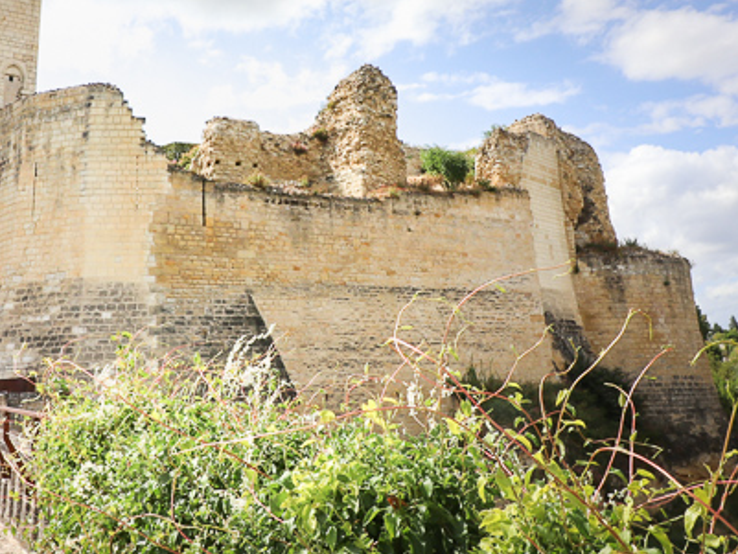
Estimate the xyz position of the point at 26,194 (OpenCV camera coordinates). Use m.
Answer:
(-6.89, -1.67, 16.10)

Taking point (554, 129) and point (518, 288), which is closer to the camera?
point (518, 288)

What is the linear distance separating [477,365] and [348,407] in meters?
15.0

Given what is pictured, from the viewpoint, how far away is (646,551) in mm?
1559

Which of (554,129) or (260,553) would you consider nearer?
(260,553)

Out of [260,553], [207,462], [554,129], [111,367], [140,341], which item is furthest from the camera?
[554,129]

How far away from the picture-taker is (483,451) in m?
2.04

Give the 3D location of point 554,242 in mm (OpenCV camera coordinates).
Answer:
(4153, -920, 19683)

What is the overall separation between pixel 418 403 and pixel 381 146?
15413mm

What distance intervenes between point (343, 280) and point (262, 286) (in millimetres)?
1648

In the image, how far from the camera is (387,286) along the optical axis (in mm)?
16468

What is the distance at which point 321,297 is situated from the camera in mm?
15698

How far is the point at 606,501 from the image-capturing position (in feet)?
5.81

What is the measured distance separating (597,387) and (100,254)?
938 centimetres

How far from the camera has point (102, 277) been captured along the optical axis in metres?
14.4

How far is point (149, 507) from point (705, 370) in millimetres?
19969

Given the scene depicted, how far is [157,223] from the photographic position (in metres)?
14.5

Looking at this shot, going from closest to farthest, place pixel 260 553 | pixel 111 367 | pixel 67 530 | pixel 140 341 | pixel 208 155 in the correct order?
pixel 260 553 < pixel 67 530 < pixel 111 367 < pixel 140 341 < pixel 208 155

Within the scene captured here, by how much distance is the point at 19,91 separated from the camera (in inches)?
788

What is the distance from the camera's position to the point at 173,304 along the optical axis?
14.3 meters

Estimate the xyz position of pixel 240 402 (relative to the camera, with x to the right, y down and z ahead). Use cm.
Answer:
(-51, 46, 327)

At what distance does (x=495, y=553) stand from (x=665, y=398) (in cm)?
1920

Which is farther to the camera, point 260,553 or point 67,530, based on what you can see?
point 67,530
